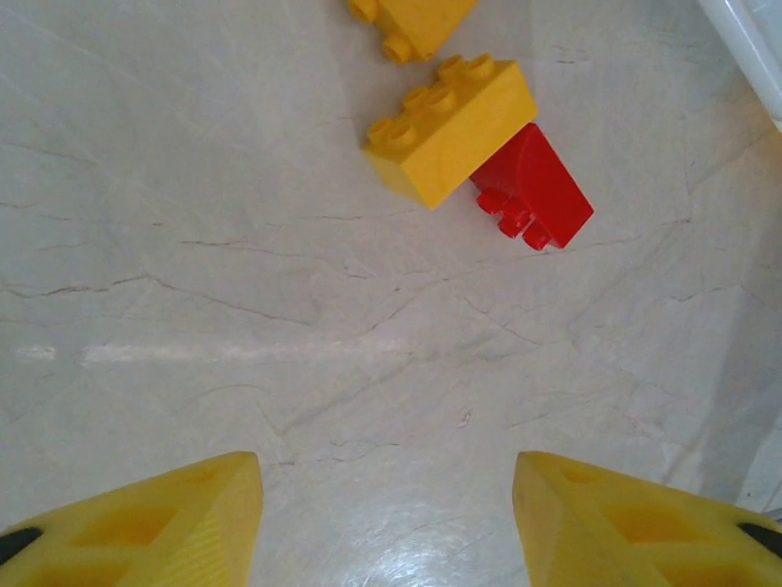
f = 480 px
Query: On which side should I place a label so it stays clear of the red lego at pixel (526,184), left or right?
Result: left
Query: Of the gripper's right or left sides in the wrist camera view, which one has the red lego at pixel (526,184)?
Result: right
